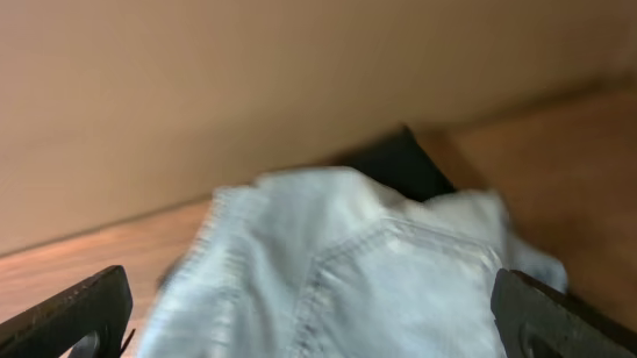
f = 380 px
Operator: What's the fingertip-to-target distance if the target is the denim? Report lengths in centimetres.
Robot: 17.4 centimetres
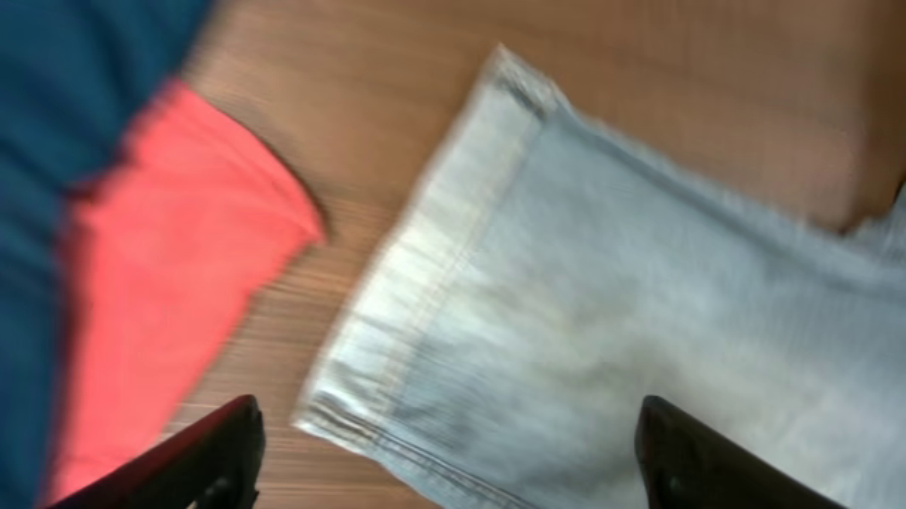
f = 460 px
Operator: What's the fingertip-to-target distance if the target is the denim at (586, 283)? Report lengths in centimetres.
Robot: 16.4 centimetres
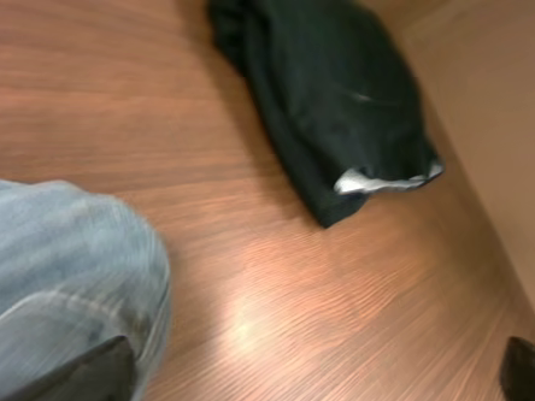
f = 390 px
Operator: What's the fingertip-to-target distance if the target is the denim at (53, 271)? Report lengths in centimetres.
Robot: 12.7 centimetres
